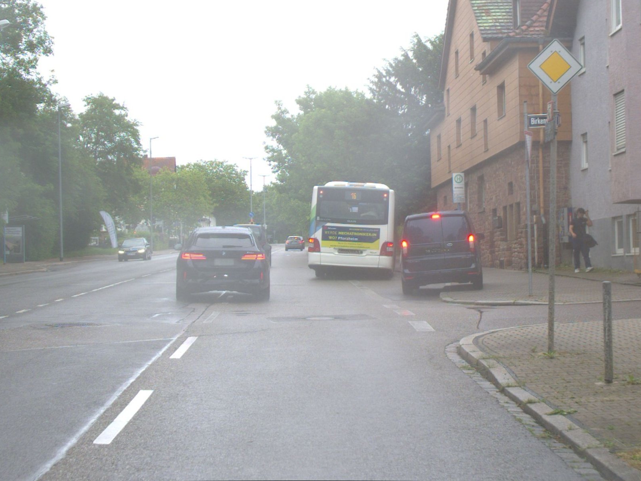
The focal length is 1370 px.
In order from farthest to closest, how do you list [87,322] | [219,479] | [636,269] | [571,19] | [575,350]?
[571,19] → [636,269] → [87,322] → [575,350] → [219,479]

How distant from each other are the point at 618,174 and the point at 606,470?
96.9 ft

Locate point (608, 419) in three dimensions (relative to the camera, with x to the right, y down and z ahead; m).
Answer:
(2.18, 1.34, 10.42)

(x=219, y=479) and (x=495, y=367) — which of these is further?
(x=495, y=367)

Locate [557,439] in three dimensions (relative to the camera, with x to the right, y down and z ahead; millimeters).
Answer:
(1672, 1394, 9713)

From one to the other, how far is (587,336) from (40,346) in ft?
21.6

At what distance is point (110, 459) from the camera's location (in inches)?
343

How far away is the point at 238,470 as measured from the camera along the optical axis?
8.38 metres

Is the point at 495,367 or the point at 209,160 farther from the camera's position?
the point at 209,160

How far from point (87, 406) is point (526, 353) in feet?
17.3

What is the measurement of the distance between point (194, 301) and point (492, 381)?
13.8m

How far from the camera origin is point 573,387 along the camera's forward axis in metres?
12.2

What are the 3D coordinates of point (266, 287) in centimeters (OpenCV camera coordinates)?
(-104, 91, 2665)

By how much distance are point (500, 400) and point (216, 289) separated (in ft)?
50.9

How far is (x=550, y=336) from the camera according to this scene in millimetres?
16592

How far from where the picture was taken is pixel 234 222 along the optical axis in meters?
26.6

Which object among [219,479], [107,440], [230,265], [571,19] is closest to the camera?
[219,479]

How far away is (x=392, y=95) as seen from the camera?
66680 mm

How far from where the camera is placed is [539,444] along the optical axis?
31.0ft

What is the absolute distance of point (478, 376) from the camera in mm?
13616

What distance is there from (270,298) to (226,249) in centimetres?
129

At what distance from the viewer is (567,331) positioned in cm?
1707

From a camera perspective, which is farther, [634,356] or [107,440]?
[634,356]
